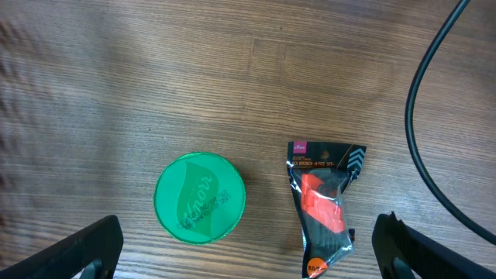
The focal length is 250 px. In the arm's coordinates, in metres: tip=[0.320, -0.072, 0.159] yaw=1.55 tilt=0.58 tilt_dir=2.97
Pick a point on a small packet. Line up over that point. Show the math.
Small packet: pixel (324, 163)
Where the gripper would land: (234, 201)
Offset right in the picture ≈ 0.098 m
Offset up in the picture ≈ 0.029 m
Picture right, in the arm's axes = (cos(yaw), sin(yaw)) = (cos(1.55), sin(1.55)) = (0.021, 1.000)
Picture up, in the arm's axes = (-sin(yaw), cos(yaw)) = (-1.000, 0.021)
Move = offset right * picture right + offset up * picture up = 0.098 * (0.021, 1.000) + 0.029 * (-1.000, 0.021) = (-0.027, 0.099) m
Target = tip + move = (0.320, -0.072) + (-0.027, 0.099) = (0.293, 0.027) m
Distance to move = sqrt((-0.027)^2 + 0.099^2) = 0.103 m
Already lined up (within 0.02 m)? 0.103 >= 0.02, so no
